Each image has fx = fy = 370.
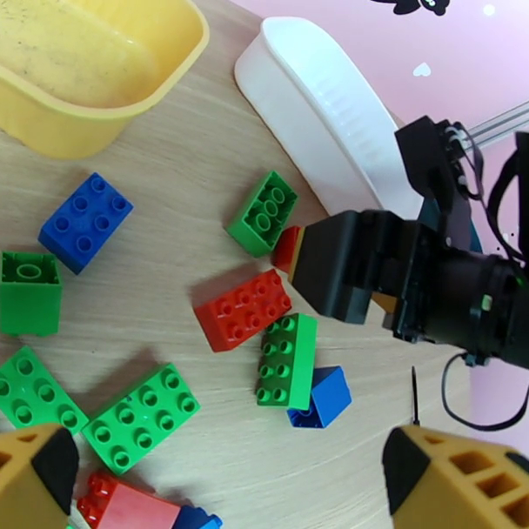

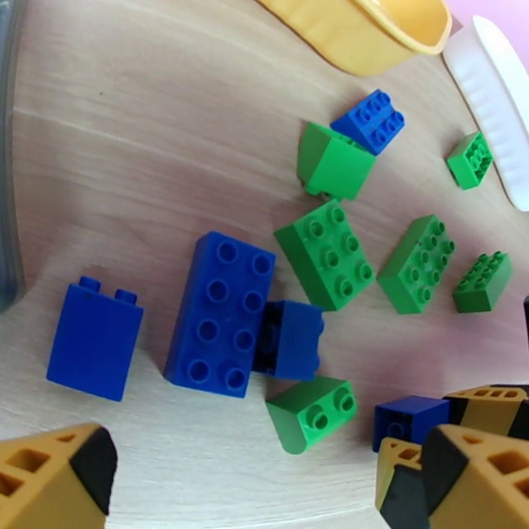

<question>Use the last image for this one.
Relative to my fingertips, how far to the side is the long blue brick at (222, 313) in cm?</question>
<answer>left 1.9 cm</answer>
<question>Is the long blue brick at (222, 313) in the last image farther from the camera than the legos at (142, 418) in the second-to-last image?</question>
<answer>no</answer>
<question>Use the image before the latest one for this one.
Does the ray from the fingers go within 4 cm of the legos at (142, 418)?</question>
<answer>no</answer>
